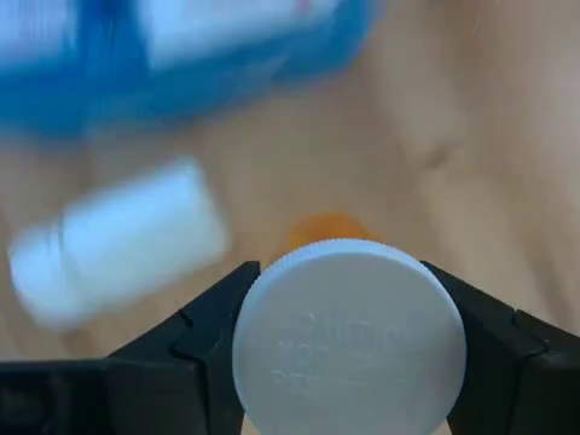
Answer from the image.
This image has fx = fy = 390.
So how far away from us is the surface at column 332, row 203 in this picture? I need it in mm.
181 millimeters
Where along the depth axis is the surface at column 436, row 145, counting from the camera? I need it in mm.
183 millimeters
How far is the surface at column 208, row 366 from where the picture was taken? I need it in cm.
6.1 centimeters
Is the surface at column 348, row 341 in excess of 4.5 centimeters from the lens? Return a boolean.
True
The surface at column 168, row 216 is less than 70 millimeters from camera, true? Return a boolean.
False
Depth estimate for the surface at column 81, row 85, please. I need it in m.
0.133 meters
